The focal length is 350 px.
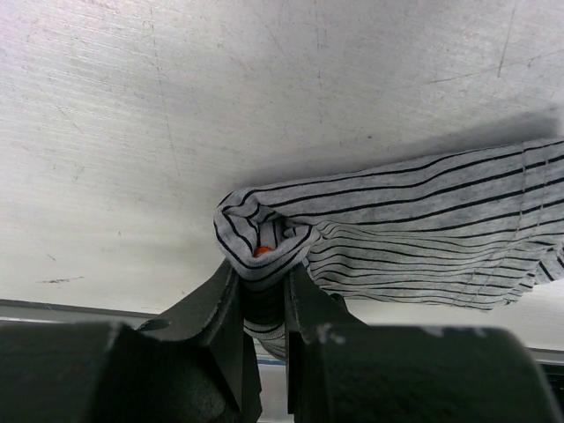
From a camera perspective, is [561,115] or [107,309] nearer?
[561,115]

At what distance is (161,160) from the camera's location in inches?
4.85

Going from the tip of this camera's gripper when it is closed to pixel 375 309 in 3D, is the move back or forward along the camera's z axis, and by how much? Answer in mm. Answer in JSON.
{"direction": "forward", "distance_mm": 86}

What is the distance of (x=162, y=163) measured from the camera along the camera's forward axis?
0.408 ft

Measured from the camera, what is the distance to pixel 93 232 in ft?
0.520

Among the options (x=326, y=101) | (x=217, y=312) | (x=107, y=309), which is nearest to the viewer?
(x=217, y=312)

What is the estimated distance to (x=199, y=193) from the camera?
138 mm

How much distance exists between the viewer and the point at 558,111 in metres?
0.108

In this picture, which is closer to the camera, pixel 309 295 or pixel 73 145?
pixel 309 295

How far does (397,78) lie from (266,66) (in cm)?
3.8

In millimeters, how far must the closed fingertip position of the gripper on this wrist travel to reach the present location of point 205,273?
57

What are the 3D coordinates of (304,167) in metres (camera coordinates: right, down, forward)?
(0.009, -0.017, 0.127)

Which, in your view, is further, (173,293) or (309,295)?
(173,293)

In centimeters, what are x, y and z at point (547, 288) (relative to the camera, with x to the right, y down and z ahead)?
(16.6, 4.5, 21.2)

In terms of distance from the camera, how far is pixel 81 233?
0.159m

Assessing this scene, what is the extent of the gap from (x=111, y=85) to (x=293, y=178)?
0.220 ft

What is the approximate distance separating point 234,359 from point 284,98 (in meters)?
0.074

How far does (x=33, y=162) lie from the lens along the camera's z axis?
0.123 metres

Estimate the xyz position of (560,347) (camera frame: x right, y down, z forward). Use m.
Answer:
(0.257, 0.121, 0.314)

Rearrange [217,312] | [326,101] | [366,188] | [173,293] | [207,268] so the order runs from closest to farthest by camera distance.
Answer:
[217,312], [326,101], [366,188], [207,268], [173,293]

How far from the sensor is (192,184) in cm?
13.3

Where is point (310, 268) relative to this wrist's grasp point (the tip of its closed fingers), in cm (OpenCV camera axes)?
(1.9, 0.7, 0.9)

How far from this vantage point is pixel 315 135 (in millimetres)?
114

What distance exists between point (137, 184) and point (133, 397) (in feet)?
0.354

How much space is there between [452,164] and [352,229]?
4.2 centimetres

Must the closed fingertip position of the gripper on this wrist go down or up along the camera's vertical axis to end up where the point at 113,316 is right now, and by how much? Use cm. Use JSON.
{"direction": "down", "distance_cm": 5.5}
